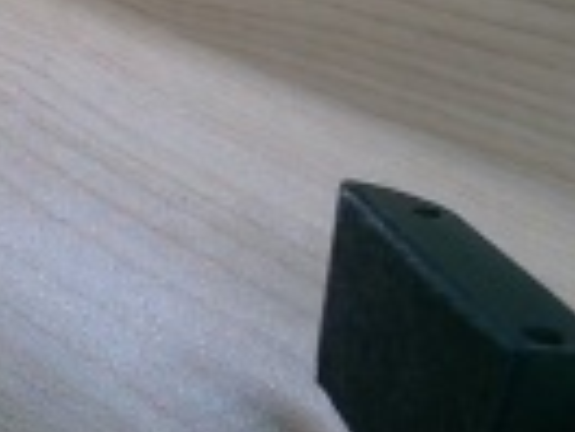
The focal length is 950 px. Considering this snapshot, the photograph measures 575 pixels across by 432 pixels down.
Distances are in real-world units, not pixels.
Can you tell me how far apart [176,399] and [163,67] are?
5.6cm

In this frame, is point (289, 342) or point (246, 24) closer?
point (289, 342)

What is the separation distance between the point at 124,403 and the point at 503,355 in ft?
0.181

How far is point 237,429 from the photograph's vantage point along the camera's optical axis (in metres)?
0.116

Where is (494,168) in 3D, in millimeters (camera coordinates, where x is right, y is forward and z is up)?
(28, 145, 7)

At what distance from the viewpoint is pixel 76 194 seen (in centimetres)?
13.2

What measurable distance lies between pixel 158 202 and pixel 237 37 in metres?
0.035

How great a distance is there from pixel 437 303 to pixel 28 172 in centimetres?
7.1

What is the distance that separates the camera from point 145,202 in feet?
0.435

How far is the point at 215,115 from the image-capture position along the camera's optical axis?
0.471 ft

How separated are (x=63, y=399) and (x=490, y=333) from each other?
0.058 m

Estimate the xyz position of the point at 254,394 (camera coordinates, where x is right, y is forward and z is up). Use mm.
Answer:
(-4, 119, -22)

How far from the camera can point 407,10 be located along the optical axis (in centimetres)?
16.1

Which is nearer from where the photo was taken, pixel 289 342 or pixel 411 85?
pixel 289 342

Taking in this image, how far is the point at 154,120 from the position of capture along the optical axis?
0.142 m

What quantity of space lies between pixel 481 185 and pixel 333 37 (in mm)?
34

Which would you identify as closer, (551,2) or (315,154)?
(315,154)

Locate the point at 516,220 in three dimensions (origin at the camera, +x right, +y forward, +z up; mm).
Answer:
(30, 140, -1)

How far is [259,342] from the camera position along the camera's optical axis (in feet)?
0.403

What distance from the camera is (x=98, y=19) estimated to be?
0.499ft

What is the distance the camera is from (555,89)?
0.510 feet
